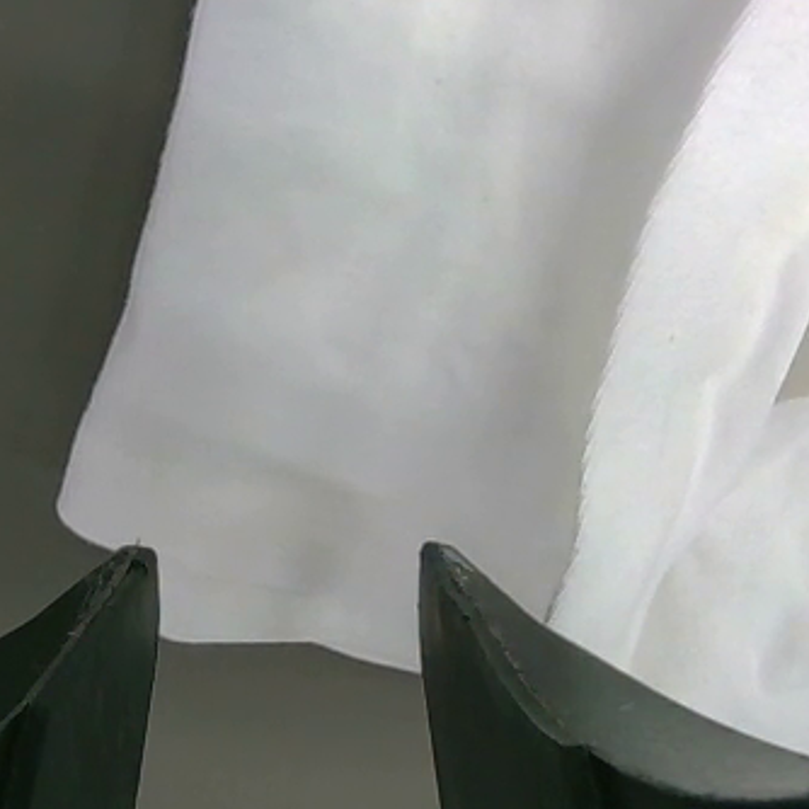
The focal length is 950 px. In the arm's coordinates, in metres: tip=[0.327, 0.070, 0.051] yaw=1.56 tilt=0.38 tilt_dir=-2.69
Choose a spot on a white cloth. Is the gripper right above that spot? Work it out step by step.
White cloth: at (592, 243)
Spot straight below the gripper: (313, 476)
Gap right in the picture ≈ 0.043 m
Gap up in the picture ≈ 0.045 m
Picture right, in the arm's axes = (cos(yaw), sin(yaw)) = (cos(1.56), sin(1.56)) = (0.011, 1.000)
Picture up, in the arm's axes = (-sin(yaw), cos(yaw)) = (-1.000, 0.011)
Move = gap right · picture right + gap up · picture up = 0.043 · (0.011, 1.000) + 0.045 · (-1.000, 0.011) = (-0.045, 0.043) m
New position = tip + move = (0.327, 0.070) + (-0.045, 0.043) = (0.282, 0.113) m
Length of the move = √((-0.045)² + 0.043²) = 0.062 m
Lined up (within 0.02 m)? 0.062 ≥ 0.02, so no
